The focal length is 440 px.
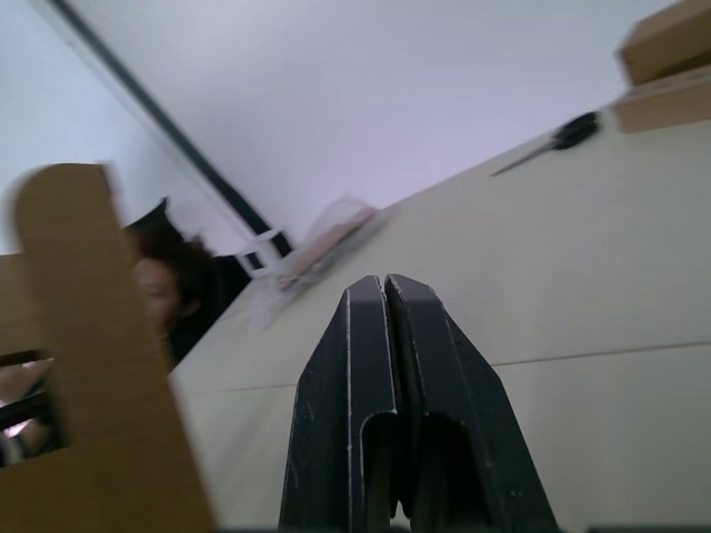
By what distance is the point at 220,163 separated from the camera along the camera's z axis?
0.933 m

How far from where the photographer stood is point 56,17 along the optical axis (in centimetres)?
90.2

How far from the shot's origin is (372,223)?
2.211 feet

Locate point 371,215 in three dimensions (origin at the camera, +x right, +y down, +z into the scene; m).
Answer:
(0.026, -0.075, 0.684)

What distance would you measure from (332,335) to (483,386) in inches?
1.04

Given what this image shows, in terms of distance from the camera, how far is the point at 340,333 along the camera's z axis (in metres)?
0.075

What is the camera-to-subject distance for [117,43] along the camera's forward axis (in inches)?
34.99

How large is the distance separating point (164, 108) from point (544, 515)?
3.397 feet

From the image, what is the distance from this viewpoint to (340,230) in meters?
0.655

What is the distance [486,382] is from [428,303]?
0.058 ft

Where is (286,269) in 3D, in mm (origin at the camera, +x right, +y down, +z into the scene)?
(-106, 9, 668)

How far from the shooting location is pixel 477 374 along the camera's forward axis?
67mm

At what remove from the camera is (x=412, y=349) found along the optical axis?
68mm

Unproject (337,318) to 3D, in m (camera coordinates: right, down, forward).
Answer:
(-0.003, 0.010, 0.081)

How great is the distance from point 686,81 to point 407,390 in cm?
41.7

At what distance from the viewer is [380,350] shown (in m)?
0.069

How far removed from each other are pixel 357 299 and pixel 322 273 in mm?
582
